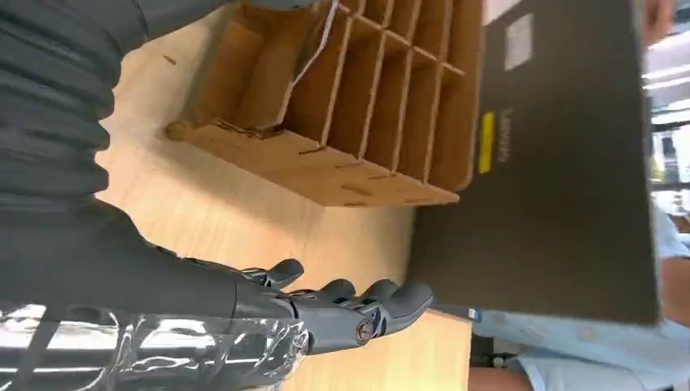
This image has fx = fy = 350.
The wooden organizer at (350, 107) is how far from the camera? ~0.24 m
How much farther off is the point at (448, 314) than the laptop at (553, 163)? ~0.21 m
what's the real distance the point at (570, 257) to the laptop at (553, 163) ~0.09 m
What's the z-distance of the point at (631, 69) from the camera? ~0.28 m
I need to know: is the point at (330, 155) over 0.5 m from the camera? no
